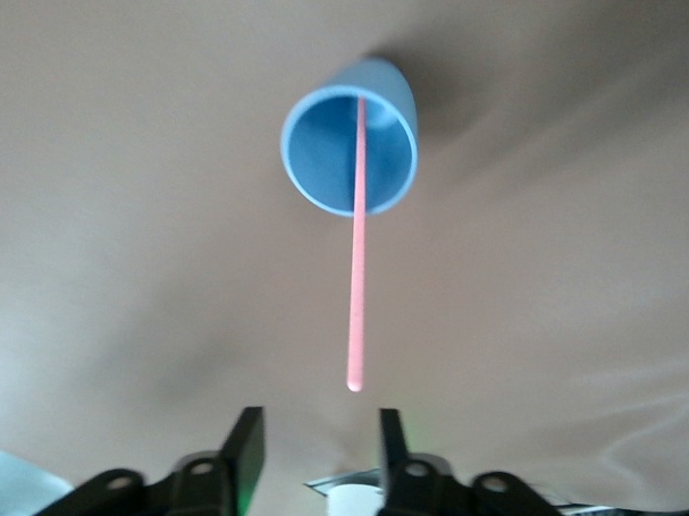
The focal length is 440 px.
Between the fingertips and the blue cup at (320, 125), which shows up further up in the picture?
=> the blue cup at (320, 125)
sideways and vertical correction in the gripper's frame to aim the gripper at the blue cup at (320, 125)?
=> left by 1.0cm; up by 14.6cm
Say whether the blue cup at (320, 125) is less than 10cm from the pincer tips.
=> nope
